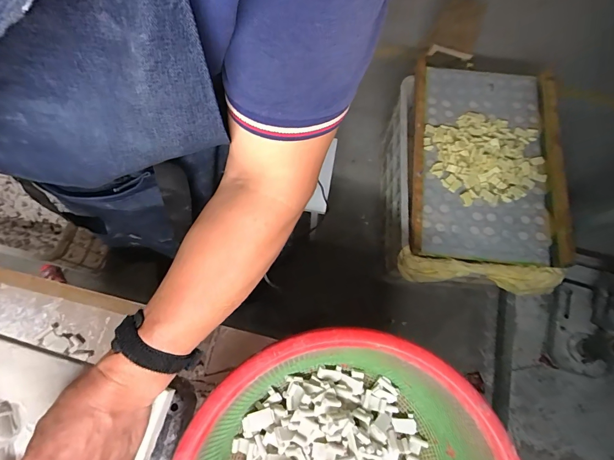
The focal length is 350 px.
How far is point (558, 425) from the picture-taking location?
1.06 metres

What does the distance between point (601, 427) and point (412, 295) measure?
25.00 inches

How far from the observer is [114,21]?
17.6cm

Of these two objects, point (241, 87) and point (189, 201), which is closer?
point (241, 87)

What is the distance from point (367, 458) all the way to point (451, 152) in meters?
0.82

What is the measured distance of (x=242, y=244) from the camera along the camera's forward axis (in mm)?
283

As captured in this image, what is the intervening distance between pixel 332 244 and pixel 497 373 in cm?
70.4

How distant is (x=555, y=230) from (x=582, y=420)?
0.59m

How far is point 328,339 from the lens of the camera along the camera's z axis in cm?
46.3

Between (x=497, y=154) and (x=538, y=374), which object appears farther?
(x=538, y=374)

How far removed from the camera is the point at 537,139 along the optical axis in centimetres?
105.5

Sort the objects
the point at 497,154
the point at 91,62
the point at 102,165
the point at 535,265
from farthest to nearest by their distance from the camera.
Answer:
the point at 497,154 → the point at 535,265 → the point at 102,165 → the point at 91,62

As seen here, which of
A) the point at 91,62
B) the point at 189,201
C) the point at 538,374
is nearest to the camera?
the point at 91,62

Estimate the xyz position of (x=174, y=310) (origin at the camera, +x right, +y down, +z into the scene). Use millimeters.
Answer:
(-112, 68, 295)

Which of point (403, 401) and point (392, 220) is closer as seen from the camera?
point (403, 401)

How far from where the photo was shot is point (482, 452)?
1.517ft

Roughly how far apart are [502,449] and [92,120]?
0.56 meters

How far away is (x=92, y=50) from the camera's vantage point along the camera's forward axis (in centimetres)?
19.2

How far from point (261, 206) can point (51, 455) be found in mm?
244

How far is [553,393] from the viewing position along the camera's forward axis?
1086 millimetres

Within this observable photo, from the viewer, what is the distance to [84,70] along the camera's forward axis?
0.673 ft

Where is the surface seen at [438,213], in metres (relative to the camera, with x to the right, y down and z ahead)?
(0.370, -0.047, 0.986)

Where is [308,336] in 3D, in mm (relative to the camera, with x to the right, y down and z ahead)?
(2, 140, 461)
